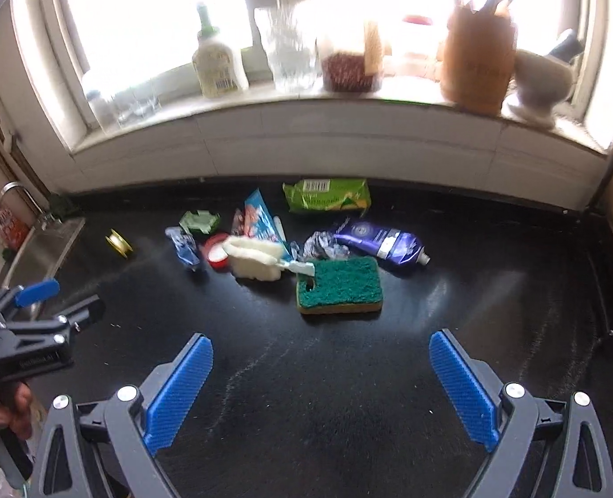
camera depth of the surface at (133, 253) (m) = 0.454
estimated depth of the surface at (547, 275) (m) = 0.301
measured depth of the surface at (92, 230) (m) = 0.533
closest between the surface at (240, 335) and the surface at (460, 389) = surface at (460, 389)
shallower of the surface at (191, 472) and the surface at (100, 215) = surface at (191, 472)
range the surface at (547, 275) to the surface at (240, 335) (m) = 0.466
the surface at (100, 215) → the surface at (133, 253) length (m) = 0.250
